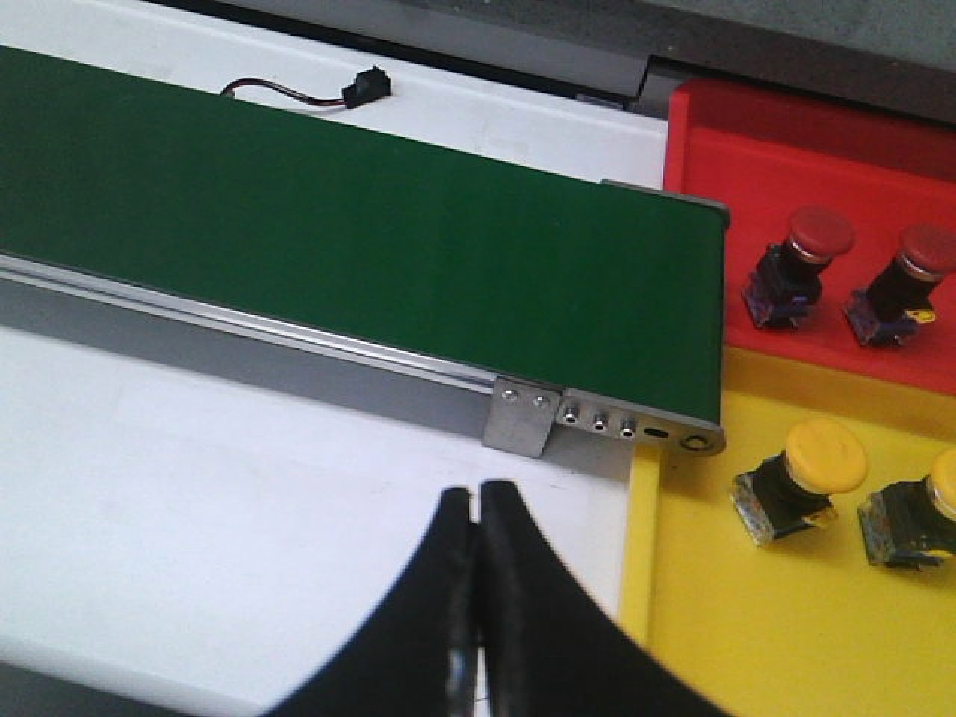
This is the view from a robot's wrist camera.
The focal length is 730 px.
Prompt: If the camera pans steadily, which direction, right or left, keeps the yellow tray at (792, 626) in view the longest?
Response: Right.

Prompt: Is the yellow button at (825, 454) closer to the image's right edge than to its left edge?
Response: Yes.

